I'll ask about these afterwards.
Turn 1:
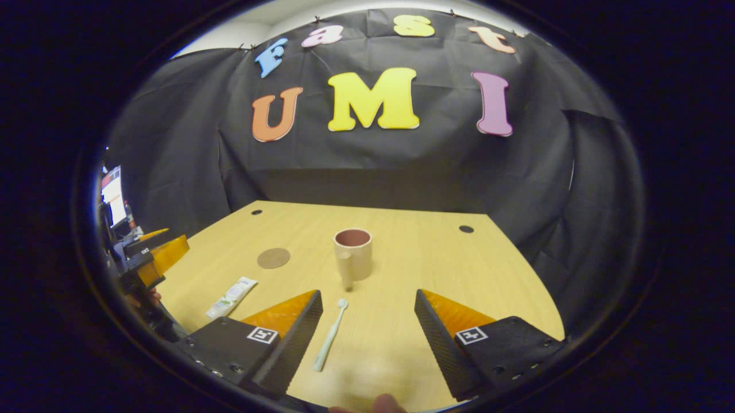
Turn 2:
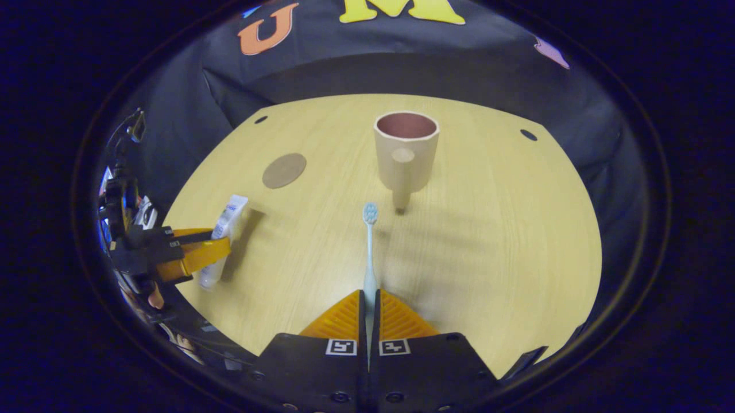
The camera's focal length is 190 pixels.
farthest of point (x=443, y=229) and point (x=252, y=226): Point (x=252, y=226)
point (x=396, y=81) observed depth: 42 cm
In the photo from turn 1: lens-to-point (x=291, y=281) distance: 34 cm
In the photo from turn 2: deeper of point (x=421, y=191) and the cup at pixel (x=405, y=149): Point (x=421, y=191)
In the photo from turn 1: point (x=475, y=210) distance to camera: 66 cm
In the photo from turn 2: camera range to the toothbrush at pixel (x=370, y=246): 16 cm
